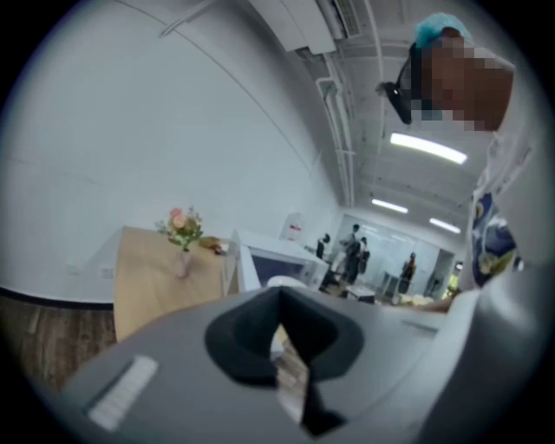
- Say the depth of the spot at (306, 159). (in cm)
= 206.6
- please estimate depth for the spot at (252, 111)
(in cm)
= 105.1
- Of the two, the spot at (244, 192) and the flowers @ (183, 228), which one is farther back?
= spot at (244, 192)
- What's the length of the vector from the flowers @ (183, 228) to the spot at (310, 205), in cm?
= 249.7
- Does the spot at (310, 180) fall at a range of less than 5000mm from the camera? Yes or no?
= Yes
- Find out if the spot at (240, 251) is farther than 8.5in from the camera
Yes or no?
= Yes
